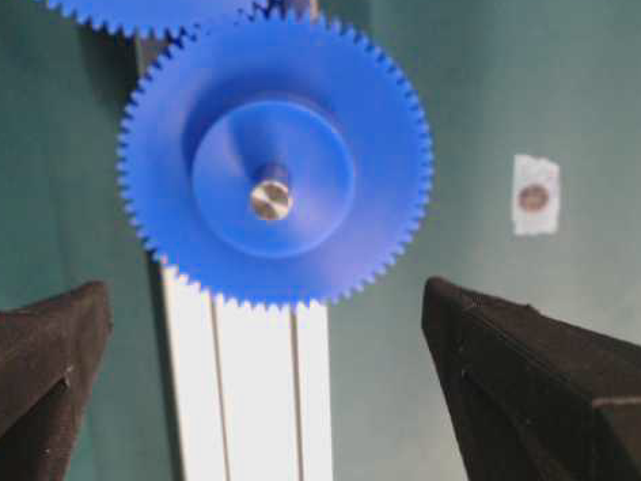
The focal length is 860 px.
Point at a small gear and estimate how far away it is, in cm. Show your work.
Location: (275, 167)
Edges: (120, 159), (431, 159)
Apparent size = 431 - 120 = 311 px
Physical size ~ 10.1 cm
Distance = focal length * physical size / apparent size = 860 * 10.1 / 311 = 27.9 cm
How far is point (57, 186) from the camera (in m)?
0.34
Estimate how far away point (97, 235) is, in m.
0.34
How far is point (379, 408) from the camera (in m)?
0.38
